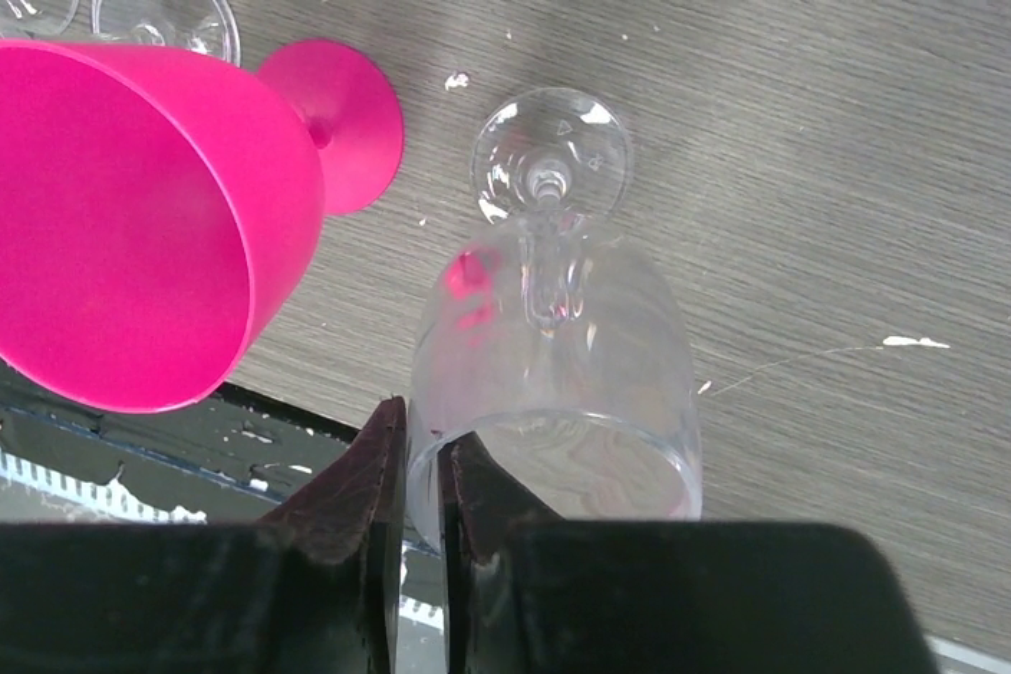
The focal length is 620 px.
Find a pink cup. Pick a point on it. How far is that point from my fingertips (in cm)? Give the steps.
Where the fingertips would meet: at (421, 417), depth: about 14.9 cm
Pink cup: at (119, 197), depth: about 18.1 cm
Forward = object depth - fingertip depth = 18.1 - 14.9 = 3.2 cm
Right of the fingertips: about -8.9 cm
Down from the fingertips: about -6.1 cm
Total distance = sqrt(forward^2 + right^2 + down^2) = sqrt(3.2^2 + (-8.9)^2 + (-6.1)^2) = 11.3 cm
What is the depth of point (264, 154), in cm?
13.5
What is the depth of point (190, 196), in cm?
20.0
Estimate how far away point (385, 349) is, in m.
0.326
